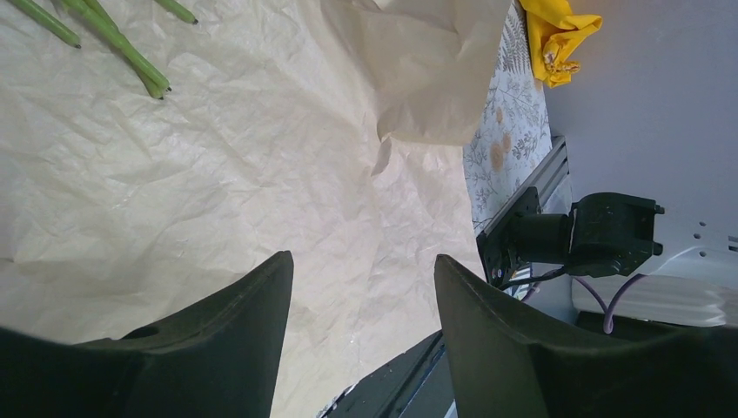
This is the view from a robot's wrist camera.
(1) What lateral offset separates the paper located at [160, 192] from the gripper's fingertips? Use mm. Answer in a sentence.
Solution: For the fingers to line up with the paper located at [160, 192], the hand should shift 99 mm left.
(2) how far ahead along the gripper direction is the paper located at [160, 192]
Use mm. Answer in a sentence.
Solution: The along-axis distance from the fingertips to the paper located at [160, 192] works out to 40 mm.
